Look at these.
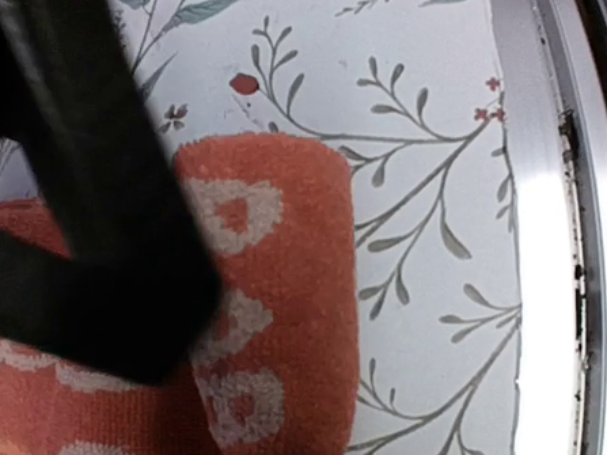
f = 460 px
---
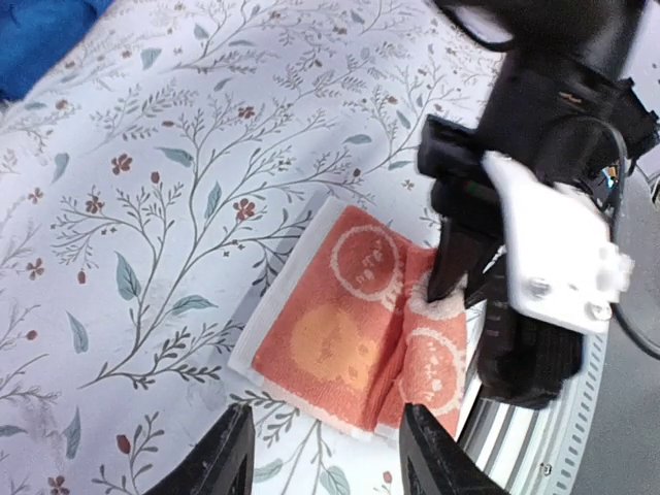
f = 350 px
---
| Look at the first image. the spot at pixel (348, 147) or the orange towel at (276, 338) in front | the orange towel at (276, 338) |
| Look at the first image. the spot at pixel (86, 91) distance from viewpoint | 0.045 m |
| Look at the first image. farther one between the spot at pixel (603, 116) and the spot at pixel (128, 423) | the spot at pixel (603, 116) |
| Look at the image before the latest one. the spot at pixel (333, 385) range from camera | 0.081 m |
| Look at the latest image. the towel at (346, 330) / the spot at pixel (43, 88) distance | 0.316 m |
